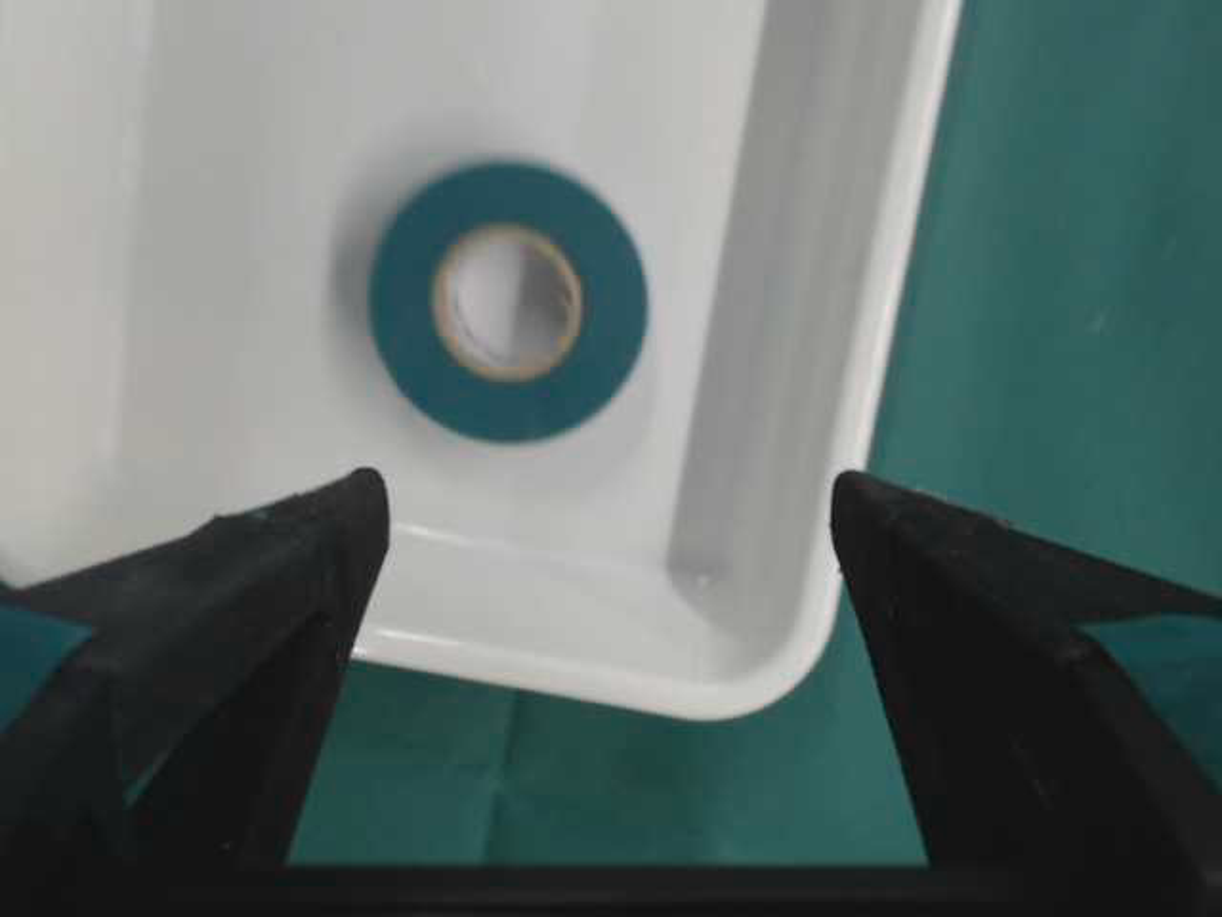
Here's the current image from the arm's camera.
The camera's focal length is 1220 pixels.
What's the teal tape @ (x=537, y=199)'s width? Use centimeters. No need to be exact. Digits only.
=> 7
